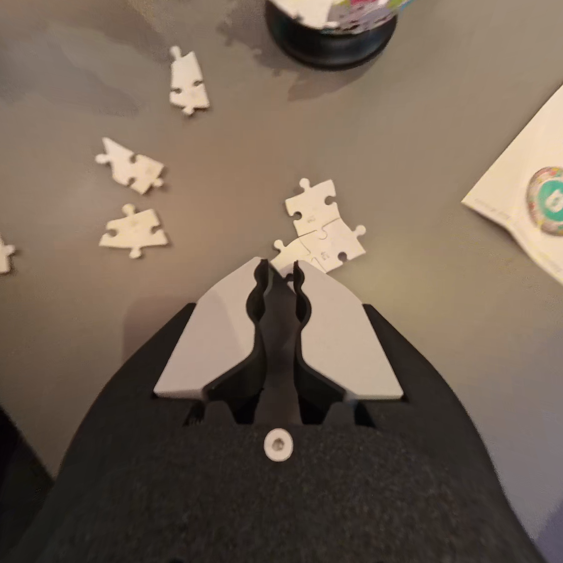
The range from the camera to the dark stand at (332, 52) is 15.5 centimeters.
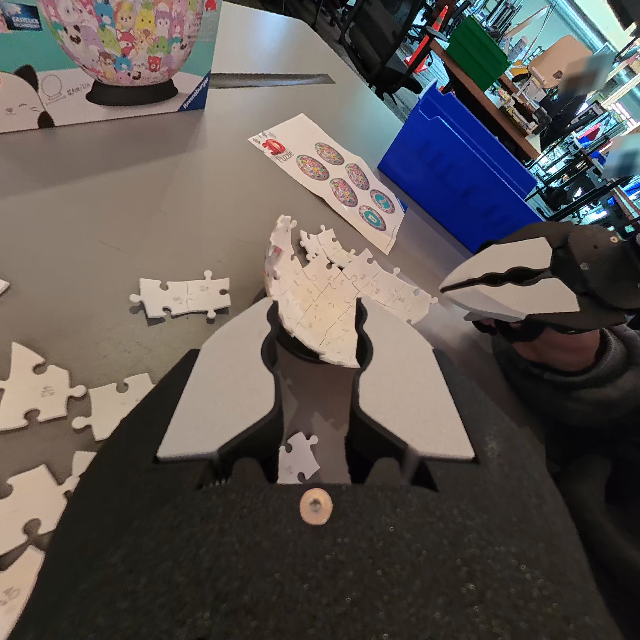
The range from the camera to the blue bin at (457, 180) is 39.9 centimeters.
